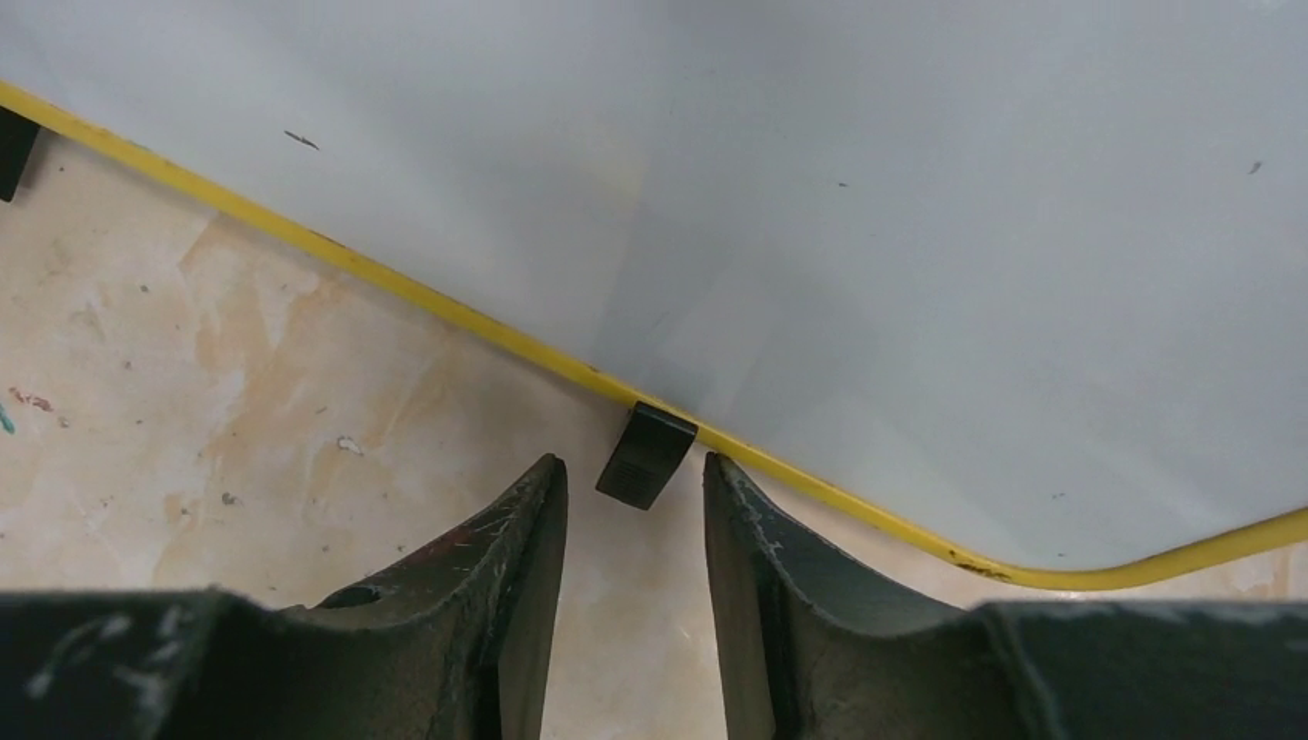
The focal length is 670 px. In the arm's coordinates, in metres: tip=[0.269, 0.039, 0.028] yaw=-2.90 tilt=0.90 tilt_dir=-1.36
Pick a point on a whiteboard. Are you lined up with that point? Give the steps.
Whiteboard: at (910, 227)
Where the gripper would land if it went straight down: (636, 466)
Error right in the image ≈ 0.034 m
Error up in the image ≈ 0.038 m
Image right, in the arm's axes = (cos(yaw), sin(yaw)) = (cos(-2.90), sin(-2.90)) = (-0.971, -0.239)
Image up, in the arm's axes = (-sin(yaw), cos(yaw)) = (0.239, -0.971)
Move = error right × image right + error up × image up = 0.034 × (-0.971, -0.239) + 0.038 × (0.239, -0.971) = (-0.024, -0.045) m
Target = tip + move = (0.269, 0.039) + (-0.024, -0.045) = (0.245, -0.006) m
Length of the move = √((-0.024)² + (-0.045)²) = 0.051 m
Lined up (within 0.02 m)? 0.051 ≥ 0.02, so no
